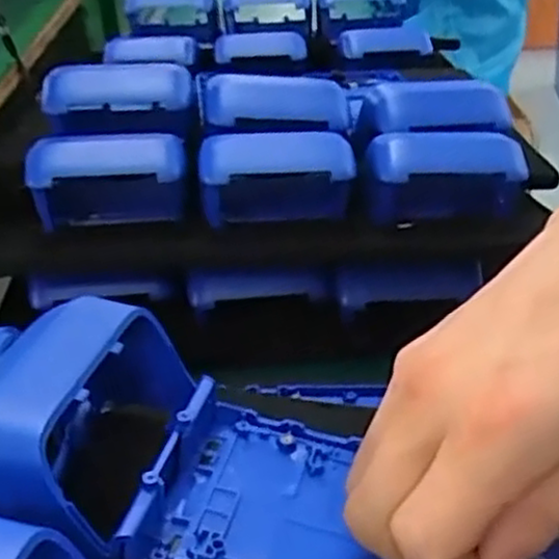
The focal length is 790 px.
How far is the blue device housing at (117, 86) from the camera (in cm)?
43.5
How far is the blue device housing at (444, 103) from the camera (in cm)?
44.3
